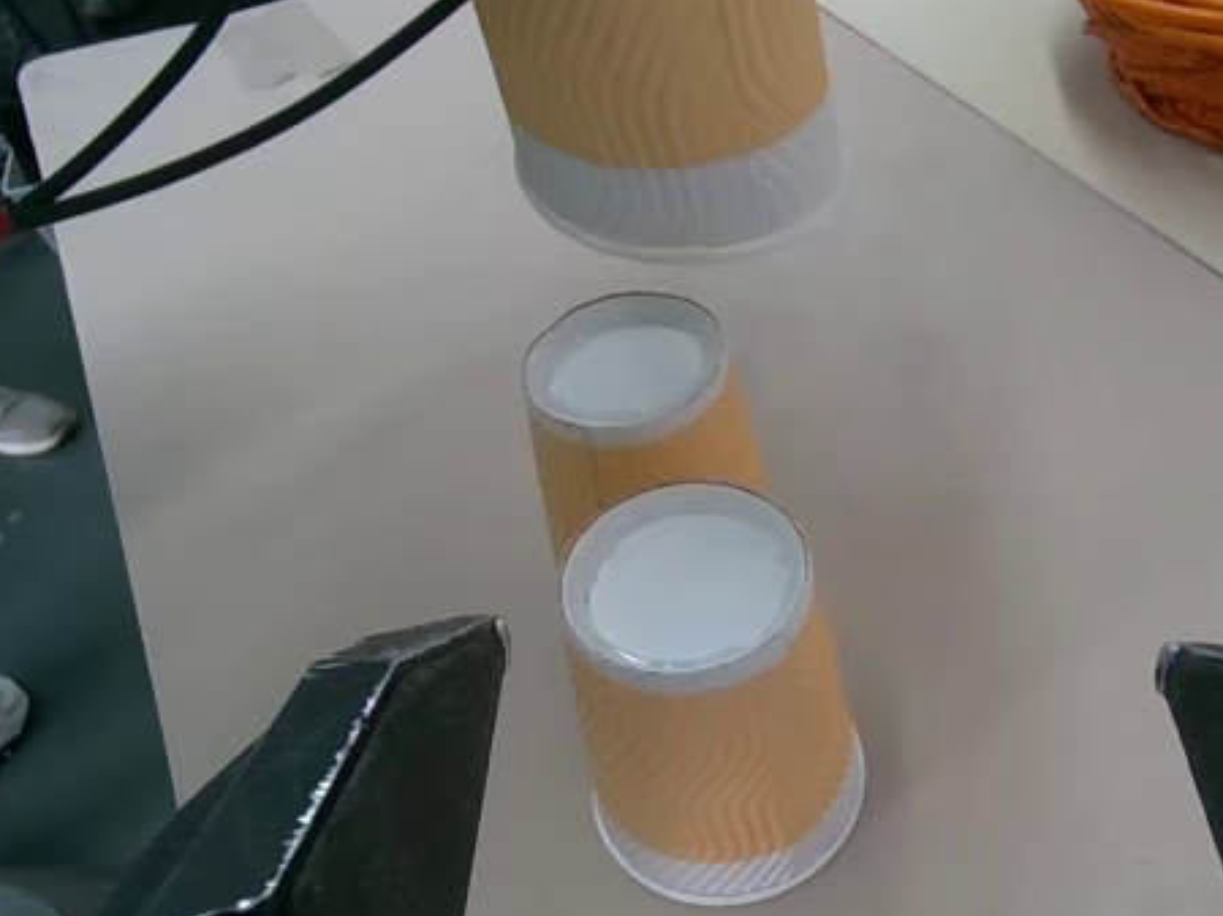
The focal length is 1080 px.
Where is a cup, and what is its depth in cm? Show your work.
Pixel: (713, 713)
Edge pixels: (579, 713), (837, 675)
Span in pixels = sqrt((837 - 579)**2 + (713 - 675)**2) = 261 px
Physical span ~ 5.6 cm
Distance from the camera = focal length * physical span / span in pixels = 1080 * 5.6 / 261 = 23.2 cm
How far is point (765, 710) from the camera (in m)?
0.216
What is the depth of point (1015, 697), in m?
0.290
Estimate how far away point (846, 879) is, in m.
0.259
